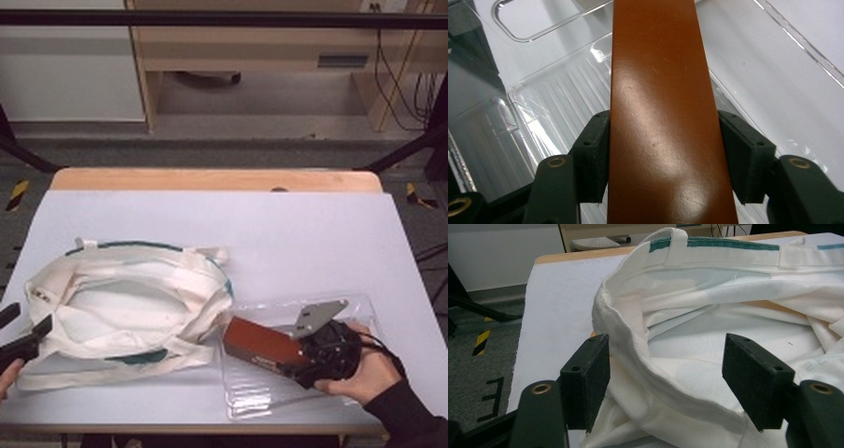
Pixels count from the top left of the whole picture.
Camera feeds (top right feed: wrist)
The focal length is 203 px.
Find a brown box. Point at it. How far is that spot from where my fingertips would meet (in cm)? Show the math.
Where the fingertips would meet: at (661, 127), depth ≈ 11.2 cm
Brown box: at (662, 122), depth ≈ 8.8 cm
Ahead = object depth − fingertip depth = 8.8 − 11.2 = -2.4 cm
Right of the fingertips ≈ -0.1 cm
Down from the fingertips ≈ -0.4 cm
Total distance = √(ahead² + right² + down²) = √((-2.4)² + (-0.1)² + (-0.4)²) = 2.4 cm
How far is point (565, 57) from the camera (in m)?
0.173
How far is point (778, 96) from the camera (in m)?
0.170
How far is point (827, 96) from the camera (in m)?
0.172
